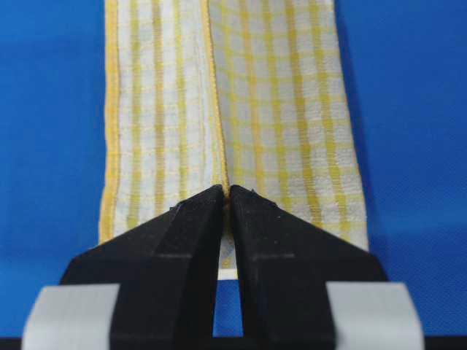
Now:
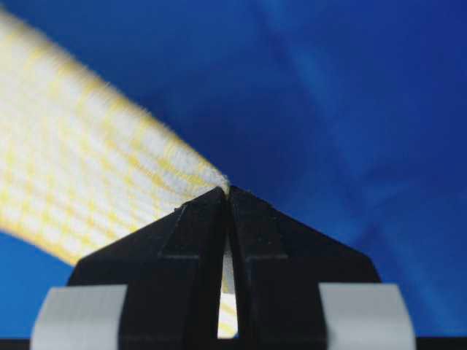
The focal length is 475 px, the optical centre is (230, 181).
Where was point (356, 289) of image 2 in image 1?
on the gripper
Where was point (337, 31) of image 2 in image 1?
out of view
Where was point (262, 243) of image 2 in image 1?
on the gripper
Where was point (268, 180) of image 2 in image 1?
out of view
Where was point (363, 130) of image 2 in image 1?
out of view
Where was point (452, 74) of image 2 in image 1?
out of view
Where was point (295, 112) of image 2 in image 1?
out of view
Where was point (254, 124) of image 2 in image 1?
out of view
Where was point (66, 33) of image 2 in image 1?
out of view
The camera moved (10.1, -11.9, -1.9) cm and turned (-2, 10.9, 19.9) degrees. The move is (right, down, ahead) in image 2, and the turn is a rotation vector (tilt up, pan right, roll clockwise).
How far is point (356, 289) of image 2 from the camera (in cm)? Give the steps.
In image 1: it moves with the camera, so can't triangulate
Depth by eye ≈ 7.7 cm
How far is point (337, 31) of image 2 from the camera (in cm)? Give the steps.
In image 1: out of view, so can't triangulate
Depth by eye ≈ 30.0 cm
